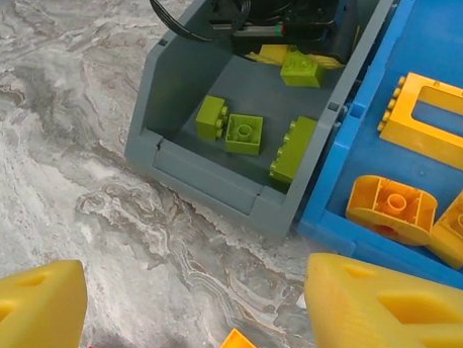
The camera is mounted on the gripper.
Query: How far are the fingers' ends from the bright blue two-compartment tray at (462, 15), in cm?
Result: 37.0
